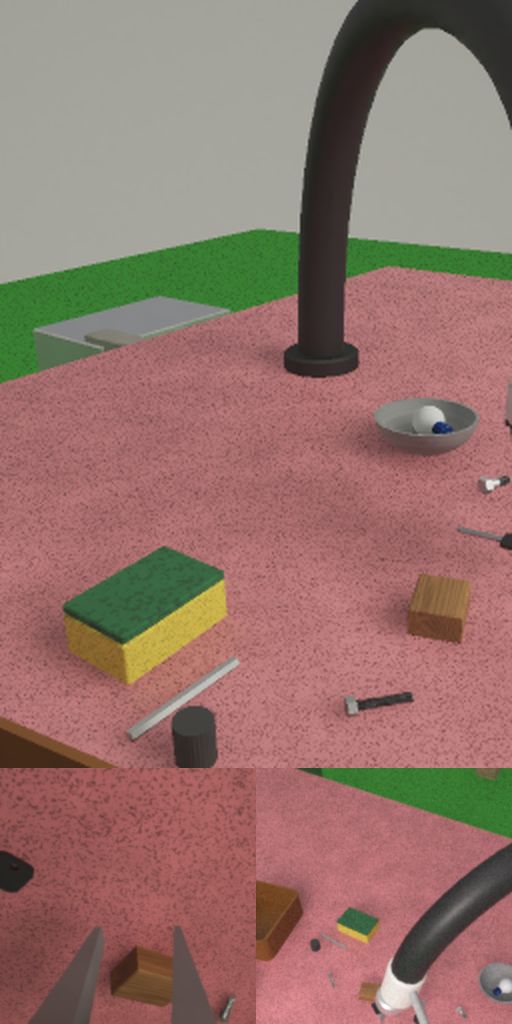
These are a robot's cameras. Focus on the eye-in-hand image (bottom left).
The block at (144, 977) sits 228 mm from the camera.
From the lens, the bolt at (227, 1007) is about 293 mm away.
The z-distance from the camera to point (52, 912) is 211 mm.
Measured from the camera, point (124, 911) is 213 mm away.
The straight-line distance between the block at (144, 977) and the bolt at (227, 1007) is 103 mm.
